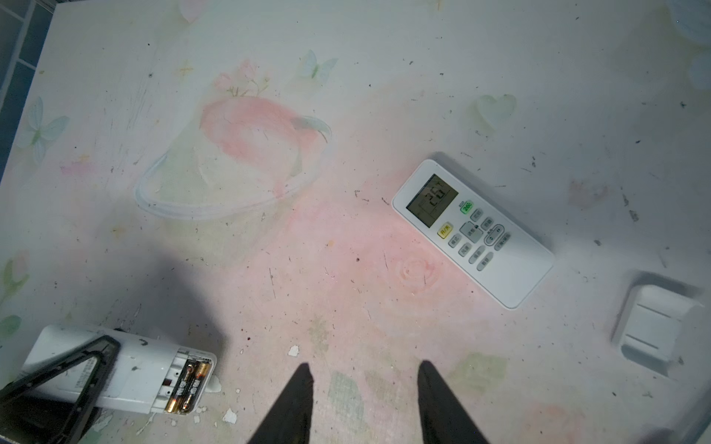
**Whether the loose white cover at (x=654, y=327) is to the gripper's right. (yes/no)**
yes

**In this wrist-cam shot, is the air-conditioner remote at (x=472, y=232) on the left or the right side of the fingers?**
Right, that's it.

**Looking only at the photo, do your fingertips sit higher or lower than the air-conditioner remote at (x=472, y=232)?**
In the photo, the fingertips appear lower than the air-conditioner remote at (x=472, y=232).

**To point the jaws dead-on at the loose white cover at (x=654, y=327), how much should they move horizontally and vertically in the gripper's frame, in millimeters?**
It's 218mm right and 54mm down in the gripper's frame.

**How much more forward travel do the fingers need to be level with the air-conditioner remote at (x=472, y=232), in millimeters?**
123mm forward.

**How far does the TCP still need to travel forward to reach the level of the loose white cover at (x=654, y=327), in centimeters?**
Estimated 7.2cm.

